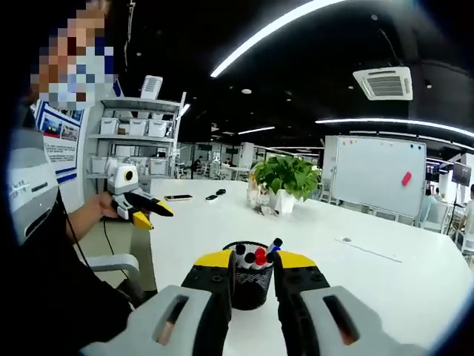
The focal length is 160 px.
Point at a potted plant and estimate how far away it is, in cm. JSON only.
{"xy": [290, 178], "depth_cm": 71.9}
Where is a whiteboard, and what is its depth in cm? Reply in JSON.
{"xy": [372, 165], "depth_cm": 100.3}
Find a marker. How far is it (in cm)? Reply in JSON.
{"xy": [249, 259], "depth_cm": 18.5}
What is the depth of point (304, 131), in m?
5.130
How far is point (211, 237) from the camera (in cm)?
46.1
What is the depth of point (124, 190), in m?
0.272
